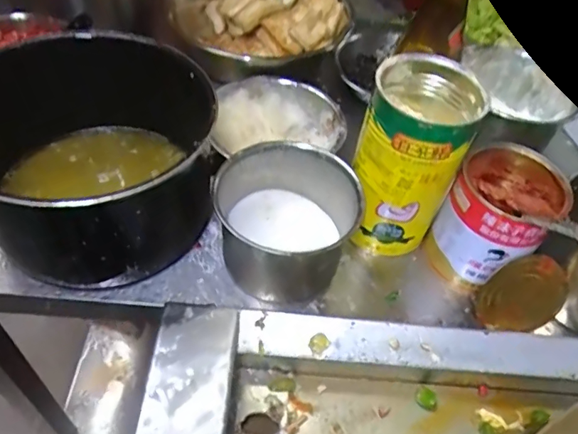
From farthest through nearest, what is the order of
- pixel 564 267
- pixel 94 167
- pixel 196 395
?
pixel 94 167 > pixel 564 267 > pixel 196 395

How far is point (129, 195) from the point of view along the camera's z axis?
39.1 cm

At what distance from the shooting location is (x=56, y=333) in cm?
111.4

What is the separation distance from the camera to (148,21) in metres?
0.736

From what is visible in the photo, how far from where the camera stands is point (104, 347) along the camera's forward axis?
1109mm

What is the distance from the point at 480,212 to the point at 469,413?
0.640ft

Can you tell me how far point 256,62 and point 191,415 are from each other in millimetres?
401

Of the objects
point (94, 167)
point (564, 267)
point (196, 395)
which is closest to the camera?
point (196, 395)

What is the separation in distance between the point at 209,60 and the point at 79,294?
0.289 m

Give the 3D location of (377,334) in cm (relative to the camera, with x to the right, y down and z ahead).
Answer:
(8.4, 11.2, 47.1)

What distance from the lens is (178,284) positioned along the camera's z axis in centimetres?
50.8

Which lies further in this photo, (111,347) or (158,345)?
(111,347)

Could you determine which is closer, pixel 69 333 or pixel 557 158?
pixel 557 158

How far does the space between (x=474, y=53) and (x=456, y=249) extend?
274 mm

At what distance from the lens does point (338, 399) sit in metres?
0.476

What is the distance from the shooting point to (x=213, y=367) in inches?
16.96

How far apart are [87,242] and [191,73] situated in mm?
185

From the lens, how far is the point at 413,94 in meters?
0.475

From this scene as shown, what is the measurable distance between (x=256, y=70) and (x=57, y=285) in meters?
0.332

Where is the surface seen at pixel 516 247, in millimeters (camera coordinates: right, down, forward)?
(204, 28, 441)

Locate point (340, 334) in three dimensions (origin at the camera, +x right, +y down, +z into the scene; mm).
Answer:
(49, 112, 469)

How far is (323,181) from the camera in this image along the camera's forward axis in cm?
51.2

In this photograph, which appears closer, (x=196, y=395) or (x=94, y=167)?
(x=196, y=395)
